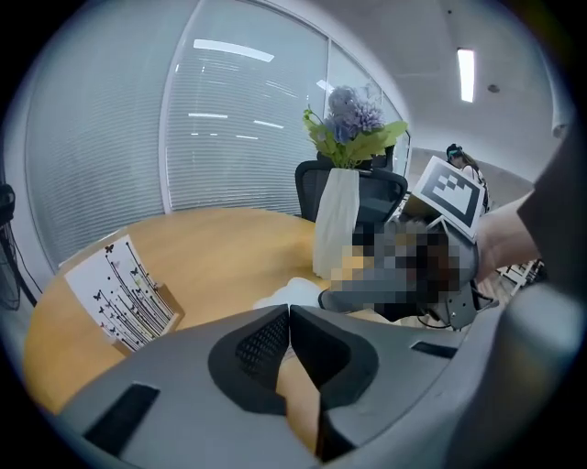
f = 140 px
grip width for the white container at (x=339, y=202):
6.5 cm
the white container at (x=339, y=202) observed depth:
20.8 cm
